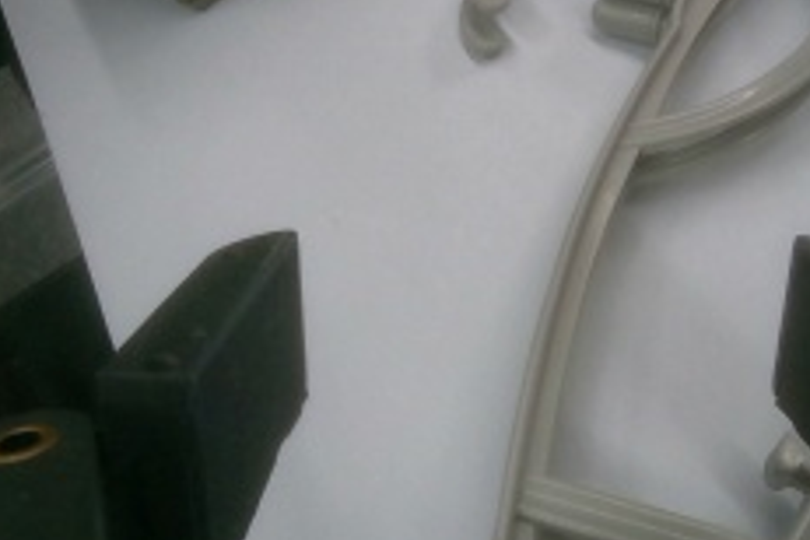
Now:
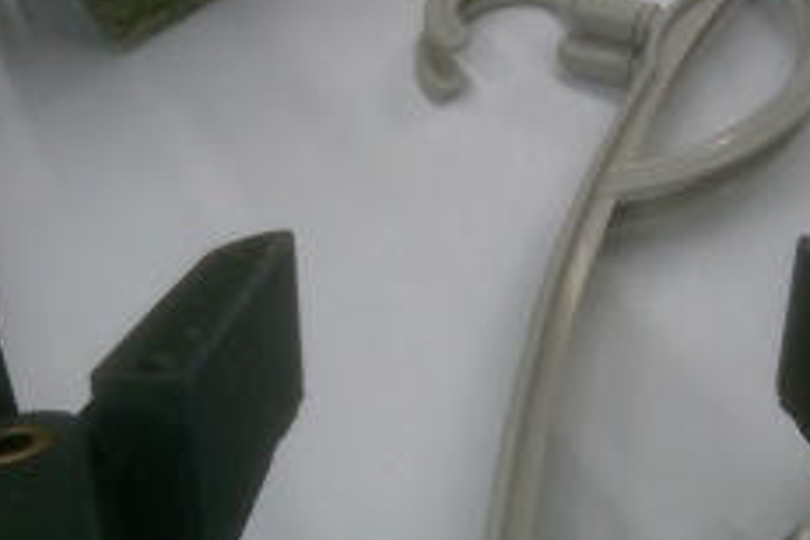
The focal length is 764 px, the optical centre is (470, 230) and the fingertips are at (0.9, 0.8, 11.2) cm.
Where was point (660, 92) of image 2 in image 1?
[685, 51]
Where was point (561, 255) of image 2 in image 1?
[584, 207]
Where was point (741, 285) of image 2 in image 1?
[756, 230]
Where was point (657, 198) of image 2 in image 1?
[680, 149]
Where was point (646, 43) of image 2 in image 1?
[673, 5]
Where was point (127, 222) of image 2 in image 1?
[198, 172]
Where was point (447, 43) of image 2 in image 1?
[487, 6]
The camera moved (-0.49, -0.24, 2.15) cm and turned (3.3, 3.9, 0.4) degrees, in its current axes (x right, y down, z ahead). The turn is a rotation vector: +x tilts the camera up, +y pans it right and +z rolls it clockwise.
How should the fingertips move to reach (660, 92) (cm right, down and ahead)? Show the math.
Match in image 1: (685, 51)
Lens distortion: small
With the camera's turn undone = (685, 51) rotated by (-3.3, -3.9, -0.4) degrees = (627, 98)
Shift in x = 627 - 660 = -33 px
Pixels from centre = 627 - 470 = 157 px
Depth = (focal length * move right - pixels from centre * move ahead) / shift = (764 * (-0.49) - 157 * 2.15) / (-33) = (-374.36 - 337.55) / (-33) = -711.91 / (-33) = 21.6 cm
Right of the camera = (x - centre x) * depth / focal length = (660 - 470) * 21.6 / 764 = 5.4 cm
Down from the camera = (y - centre y) * depth / focal length = (92 - 230) * 21.6 / 764 = -3.9 cm
From the fingertips = (right, down, depth) - fingertips = (5.4, -3.9, 21.6) - (0.9, 0.8, 11.2) = (4.5, -4.7, 10.4) cm
If I closed now, would that point be between the fingertips? no
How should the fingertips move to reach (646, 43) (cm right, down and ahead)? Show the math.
Match in image 1: (673, 5)
Lens distortion: small
With the camera's turn undone = (673, 5) rotated by (-3.3, -3.9, -0.4) degrees = (614, 54)
Shift in x = 614 - 646 = -32 px
Pixels from centre = 614 - 470 = 144 px
Depth = (focal length * move right - pixels from centre * move ahead) / shift = (764 * (-0.49) - 144 * 2.15) / (-32) = (-374.36 - 309.6) / (-32) = -683.96 / (-32) = 21.4 cm
Right of the camera = (x - centre x) * depth / focal length = (646 - 470) * 21.4 / 764 = 4.9 cm
Down from the camera = (y - centre y) * depth / focal length = (43 - 230) * 21.4 / 764 = -5.2 cm
From the fingertips = (right, down, depth) - fingertips = (4.9, -5.2, 21.4) - (0.9, 0.8, 11.2) = (4.0, -6.0, 10.2) cm
If I closed now, would that point be between the fingertips? no
